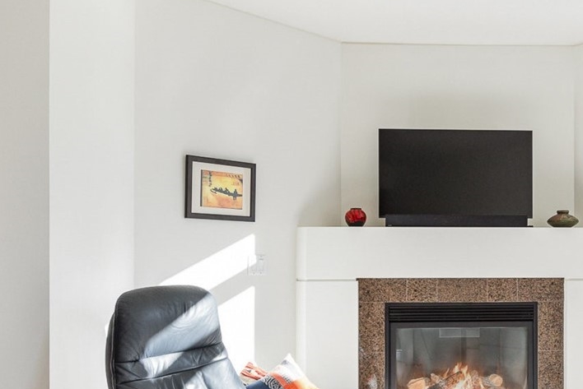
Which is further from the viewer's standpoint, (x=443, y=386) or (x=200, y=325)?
(x=443, y=386)

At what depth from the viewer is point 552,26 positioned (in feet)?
13.3

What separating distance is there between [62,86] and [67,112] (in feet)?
0.34

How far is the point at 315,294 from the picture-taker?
4.17 m

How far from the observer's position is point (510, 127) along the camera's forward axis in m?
4.41

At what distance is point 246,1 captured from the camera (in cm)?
403

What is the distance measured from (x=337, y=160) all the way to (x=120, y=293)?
173 cm

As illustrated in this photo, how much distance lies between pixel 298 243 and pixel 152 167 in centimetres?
103

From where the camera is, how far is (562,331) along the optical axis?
13.2ft

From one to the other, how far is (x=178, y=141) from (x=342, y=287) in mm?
1282

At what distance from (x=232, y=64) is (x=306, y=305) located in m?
1.49

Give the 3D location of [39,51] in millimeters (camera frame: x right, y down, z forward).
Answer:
(-922, -533, 2910)

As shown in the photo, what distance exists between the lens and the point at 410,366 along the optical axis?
165 inches

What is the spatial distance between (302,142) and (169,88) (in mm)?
914

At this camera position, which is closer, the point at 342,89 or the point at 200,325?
the point at 200,325

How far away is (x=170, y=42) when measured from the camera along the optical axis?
3888 millimetres

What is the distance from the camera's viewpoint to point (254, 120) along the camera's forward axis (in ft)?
13.7

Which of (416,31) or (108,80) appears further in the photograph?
(416,31)

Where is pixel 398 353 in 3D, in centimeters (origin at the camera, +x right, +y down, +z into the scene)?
(69, 103, 419)

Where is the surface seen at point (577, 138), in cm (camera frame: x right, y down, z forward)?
(195, -39, 431)

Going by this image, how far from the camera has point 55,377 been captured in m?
2.86
